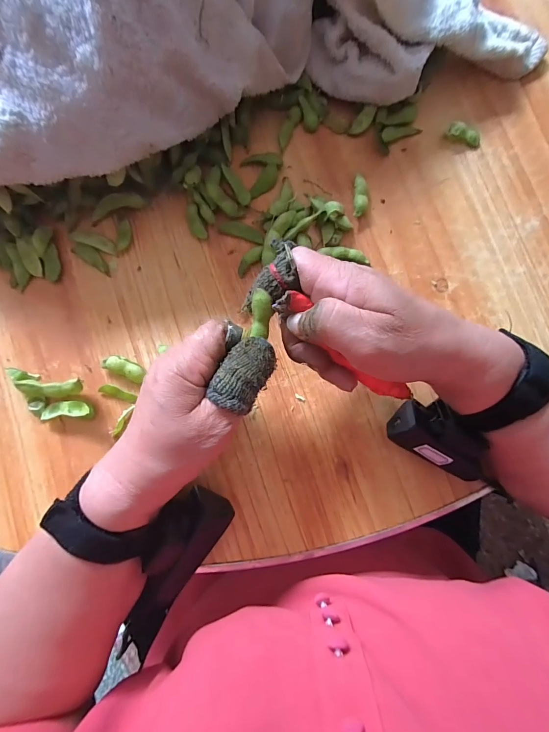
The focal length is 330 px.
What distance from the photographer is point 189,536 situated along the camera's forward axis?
219 mm

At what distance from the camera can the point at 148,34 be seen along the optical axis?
0.20 meters

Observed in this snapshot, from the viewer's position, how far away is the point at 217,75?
0.24 m

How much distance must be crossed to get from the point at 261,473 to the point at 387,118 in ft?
1.10

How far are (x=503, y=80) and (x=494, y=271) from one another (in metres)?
0.19

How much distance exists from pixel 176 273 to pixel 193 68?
0.14 metres

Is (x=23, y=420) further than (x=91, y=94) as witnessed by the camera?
Yes

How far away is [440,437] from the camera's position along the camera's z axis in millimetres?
237

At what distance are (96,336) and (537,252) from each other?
0.40m

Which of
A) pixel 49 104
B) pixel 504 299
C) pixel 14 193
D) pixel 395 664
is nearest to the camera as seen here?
pixel 395 664

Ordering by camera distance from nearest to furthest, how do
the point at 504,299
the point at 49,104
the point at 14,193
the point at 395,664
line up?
the point at 395,664 < the point at 49,104 < the point at 14,193 < the point at 504,299

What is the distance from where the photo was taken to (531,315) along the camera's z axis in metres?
0.30

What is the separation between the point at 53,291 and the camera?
0.28 meters

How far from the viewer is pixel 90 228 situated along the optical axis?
0.28 m

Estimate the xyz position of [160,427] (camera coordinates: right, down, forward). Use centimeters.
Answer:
(-6.3, 3.4, 18.5)

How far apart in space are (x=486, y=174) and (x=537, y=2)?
0.665 feet

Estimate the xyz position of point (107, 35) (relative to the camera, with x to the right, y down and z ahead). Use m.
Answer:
(-0.097, -0.192, 0.194)

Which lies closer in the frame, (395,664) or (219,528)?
(395,664)

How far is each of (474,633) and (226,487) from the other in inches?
6.91

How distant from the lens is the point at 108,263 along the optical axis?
0.28m

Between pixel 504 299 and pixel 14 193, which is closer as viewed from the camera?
pixel 14 193

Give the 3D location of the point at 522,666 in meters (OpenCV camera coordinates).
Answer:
(0.119, 0.144, 0.160)

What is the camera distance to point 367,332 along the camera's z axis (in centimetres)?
17.1
